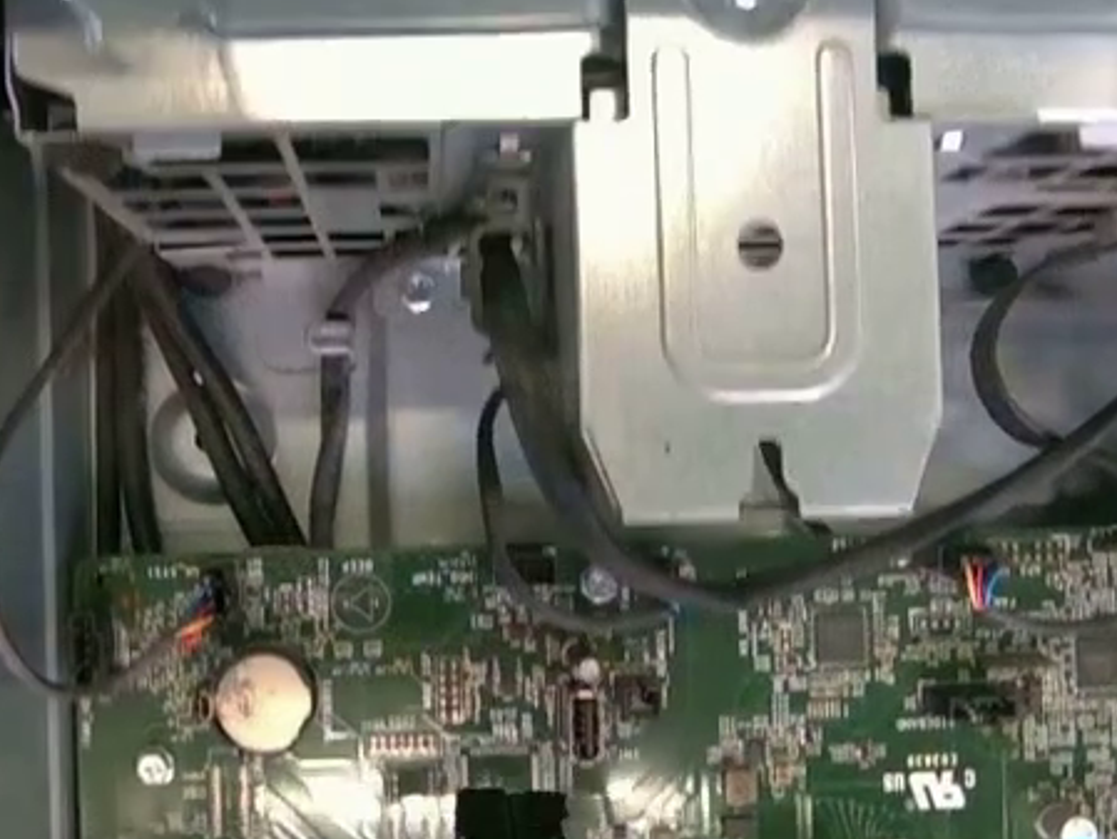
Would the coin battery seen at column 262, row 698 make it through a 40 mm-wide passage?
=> Yep.
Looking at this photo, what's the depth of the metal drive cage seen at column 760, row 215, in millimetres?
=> About 129 mm.
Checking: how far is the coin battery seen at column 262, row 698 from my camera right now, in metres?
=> About 0.201 m.
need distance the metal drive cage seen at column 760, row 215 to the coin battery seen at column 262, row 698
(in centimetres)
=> About 13.4 cm.
